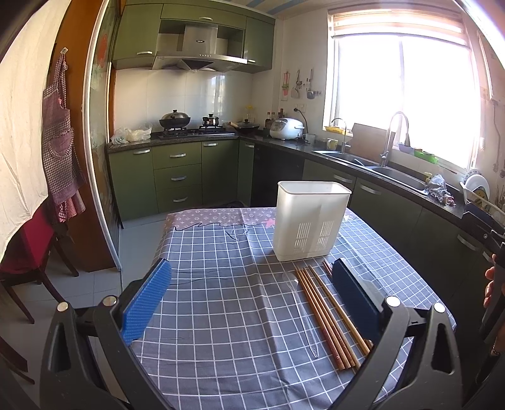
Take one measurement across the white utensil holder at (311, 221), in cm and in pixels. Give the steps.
Real span: about 16.4 cm
Edges: (307, 258), (315, 181)
Span in pixels = sqrt((315 - 307)^2 + (258 - 181)^2) = 77 px
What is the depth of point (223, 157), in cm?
186.4
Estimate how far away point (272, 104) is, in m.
1.995
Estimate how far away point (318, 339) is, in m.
0.228
